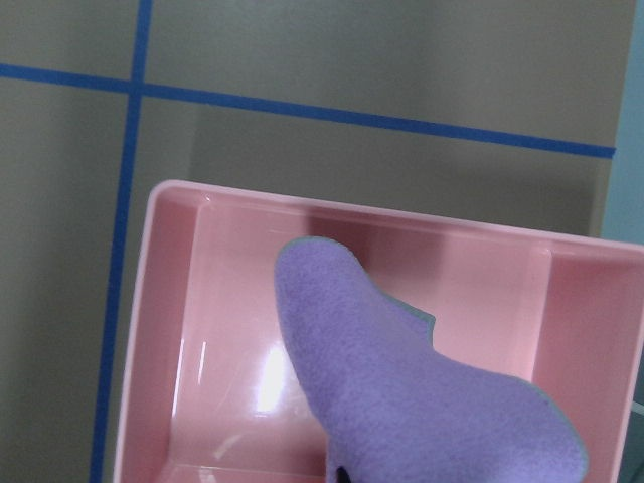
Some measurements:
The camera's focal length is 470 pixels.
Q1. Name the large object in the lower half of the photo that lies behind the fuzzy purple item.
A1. a pink plastic bin

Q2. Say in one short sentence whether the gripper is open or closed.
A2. It can't be told, because the gripper's jaws aren't clearly visible.

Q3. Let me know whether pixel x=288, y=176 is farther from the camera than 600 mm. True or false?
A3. false

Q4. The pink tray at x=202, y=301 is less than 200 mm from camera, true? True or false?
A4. false

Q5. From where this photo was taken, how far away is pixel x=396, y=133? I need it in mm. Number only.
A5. 382

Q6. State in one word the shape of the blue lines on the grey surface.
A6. straight

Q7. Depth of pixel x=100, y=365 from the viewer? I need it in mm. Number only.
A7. 377

